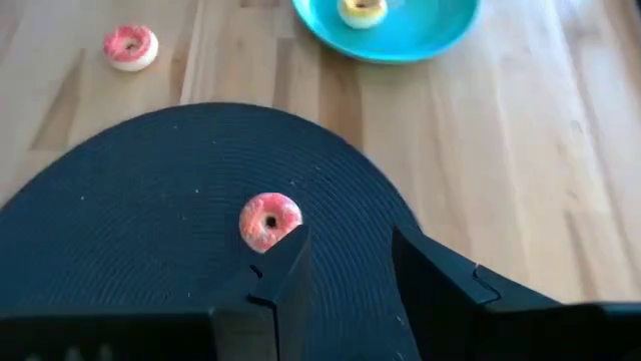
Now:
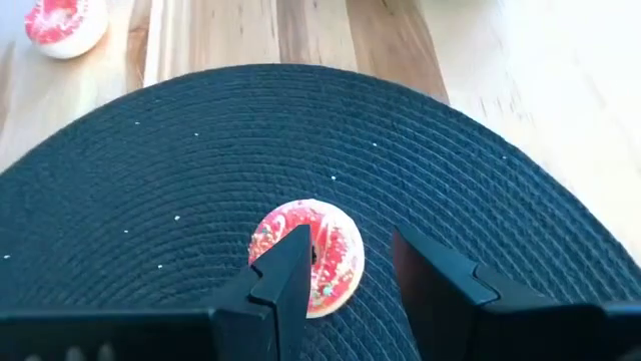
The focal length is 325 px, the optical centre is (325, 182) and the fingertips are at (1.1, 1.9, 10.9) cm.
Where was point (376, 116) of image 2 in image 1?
[321, 151]
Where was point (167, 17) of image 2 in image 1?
[200, 58]
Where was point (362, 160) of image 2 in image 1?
[308, 175]
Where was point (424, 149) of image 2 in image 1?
[343, 174]
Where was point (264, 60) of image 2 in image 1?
[261, 102]
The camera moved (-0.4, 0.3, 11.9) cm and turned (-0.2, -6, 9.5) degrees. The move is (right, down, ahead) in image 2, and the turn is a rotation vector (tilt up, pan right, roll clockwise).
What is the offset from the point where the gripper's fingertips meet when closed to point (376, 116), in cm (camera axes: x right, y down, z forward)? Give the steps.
Match in image 1: (321, 151)
Lens distortion: small
Without the rotation = (321, 151) rotated by (0.2, 6, -9.5) degrees = (350, 148)
Parallax in y = 148 - 116 = 32 px
Pixels from centre = 148 - 182 = -34 px
Depth = (focal length * move down - pixels from centre * move ahead) / parallax = (325 * 0.3 - (-34) * 11.9) / 32 = (97.5 - (-404.6)) / 32 = 502.1 / 32 = 15.7 cm
Right of the camera = (x - centre x) * depth / focal length = (376 - 325) * 15.7 / 325 = 2.5 cm
Down from the camera = (y - centre y) * depth / focal length = (116 - 182) * 15.7 / 325 = -3.2 cm
Offset = (right, down, depth) - fingertips = (2.5, -3.2, 15.7) - (1.1, 1.9, 10.9) = (1.4, -5.1, 4.8) cm
Would the fingertips close on that exact spot? no
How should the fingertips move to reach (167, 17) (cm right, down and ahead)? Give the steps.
Match in image 1: (200, 58)
Lens distortion: small
Without the rotation = (200, 58) rotated by (0.2, 6, -9.5) degrees = (220, 80)
Parallax in y = 80 - 17 = 63 px
Pixels from centre = 80 - 182 = -102 px
Depth = (focal length * move down - pixels from centre * move ahead) / parallax = (325 * 0.3 - (-102) * 11.9) / 63 = (97.5 - (-1213.8)) / 63 = 1311.3 / 63 = 20.8 cm
Right of the camera ~ -10.2 cm
Down from the camera ~ -10.7 cm
Offset = (right, down, depth) - fingertips = (-10.2, -10.7, 20.8) - (1.1, 1.9, 10.9) = (-11.3, -12.6, 9.9) cm
Would the fingertips close on that exact spot? no
